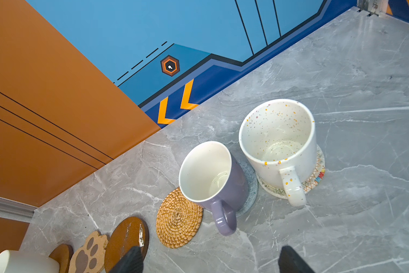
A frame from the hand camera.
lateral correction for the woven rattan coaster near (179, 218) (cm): left 6.1
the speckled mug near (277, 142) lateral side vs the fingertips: right
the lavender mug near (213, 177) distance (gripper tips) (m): 0.238
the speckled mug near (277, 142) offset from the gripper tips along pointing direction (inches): 8.6
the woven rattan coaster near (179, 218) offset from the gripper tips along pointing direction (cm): 19.3
